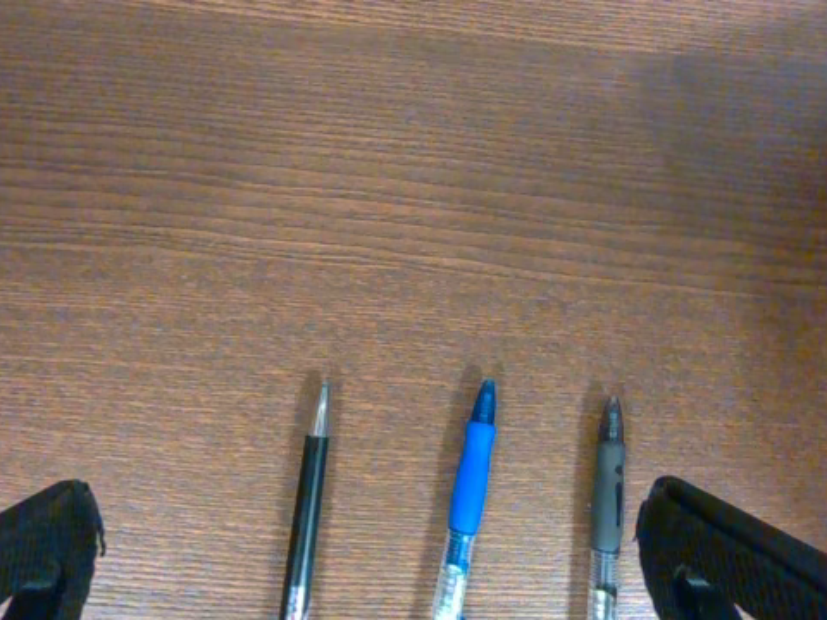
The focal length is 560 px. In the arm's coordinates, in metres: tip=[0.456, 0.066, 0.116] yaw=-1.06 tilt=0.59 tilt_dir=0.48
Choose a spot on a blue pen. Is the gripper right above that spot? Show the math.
Blue pen: pixel (471, 484)
Where the gripper would land: (368, 441)
Offset right in the picture: about 0.039 m
Offset up in the picture: about -0.015 m
Picture right, in the arm's axes = (cos(yaw), sin(yaw)) = (cos(-1.06), sin(-1.06)) = (0.489, -0.872)
Picture up, in the arm's axes = (-sin(yaw), cos(yaw)) = (0.872, 0.489)
Move = offset right * picture right + offset up * picture up = 0.039 * (0.489, -0.872) + (-0.015) * (0.872, 0.489) = (0.006, -0.041) m
New position = tip + move = (0.456, 0.066) + (0.006, -0.041) = (0.462, 0.025) m
Length of the move = sqrt(0.006^2 + (-0.041)^2) = 0.041 m
Lined up (within 0.02 m)? 0.041 >= 0.02, so no
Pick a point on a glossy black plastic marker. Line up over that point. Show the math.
Glossy black plastic marker: pixel (310, 488)
Where the gripper would land: (368, 441)
Offset right in the picture: about -0.021 m
Offset up in the picture: about -0.017 m
Picture right, in the arm's axes = (cos(yaw), sin(yaw)) = (cos(-1.06), sin(-1.06)) = (0.489, -0.872)
Picture up, in the arm's axes = (-sin(yaw), cos(yaw)) = (0.872, 0.489)
Move = offset right * picture right + offset up * picture up = -0.021 * (0.489, -0.872) + (-0.017) * (0.872, 0.489) = (-0.025, 0.010) m
New position = tip + move = (0.456, 0.066) + (-0.025, 0.010) = (0.431, 0.076) m
Length of the move = sqrt((-0.025)^2 + 0.010^2) = 0.027 m
Lined up before moving (within 0.02 m)? 0.027 >= 0.02, so no
